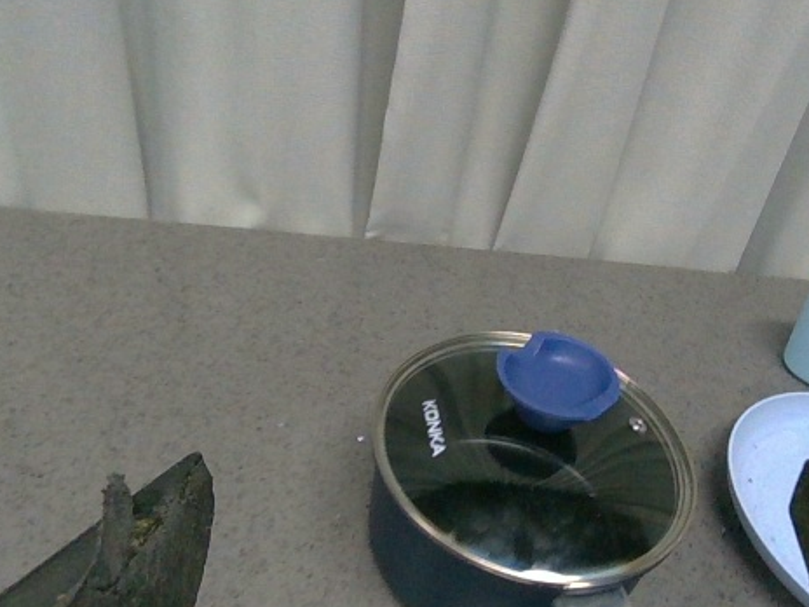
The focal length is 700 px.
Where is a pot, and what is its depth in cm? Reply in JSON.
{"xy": [516, 531], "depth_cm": 31.9}
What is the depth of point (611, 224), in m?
0.684
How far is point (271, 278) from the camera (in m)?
0.592
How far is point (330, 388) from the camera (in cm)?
49.9
